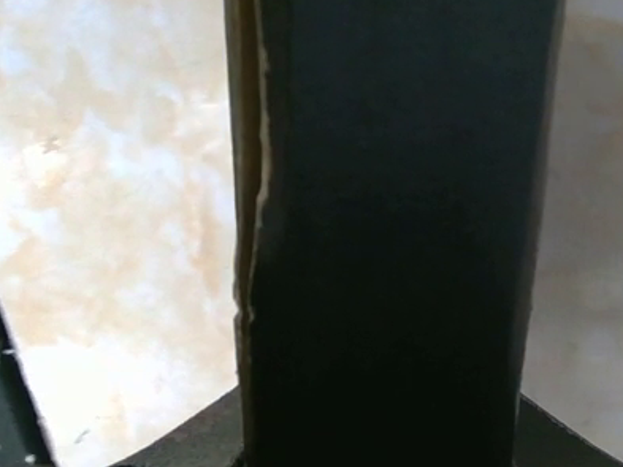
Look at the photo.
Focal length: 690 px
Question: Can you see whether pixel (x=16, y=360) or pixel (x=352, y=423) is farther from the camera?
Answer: Pixel (x=16, y=360)

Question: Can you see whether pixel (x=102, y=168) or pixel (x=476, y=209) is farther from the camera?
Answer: Pixel (x=102, y=168)

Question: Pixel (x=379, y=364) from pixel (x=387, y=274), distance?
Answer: Roughly 0.4 inches

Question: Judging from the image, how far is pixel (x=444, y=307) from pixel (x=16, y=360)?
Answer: Roughly 6.6 inches

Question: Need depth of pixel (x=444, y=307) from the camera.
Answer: Roughly 2.5 inches

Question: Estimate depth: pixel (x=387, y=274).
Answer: Roughly 2.5 inches

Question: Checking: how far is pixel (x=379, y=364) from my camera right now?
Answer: Roughly 2.6 inches

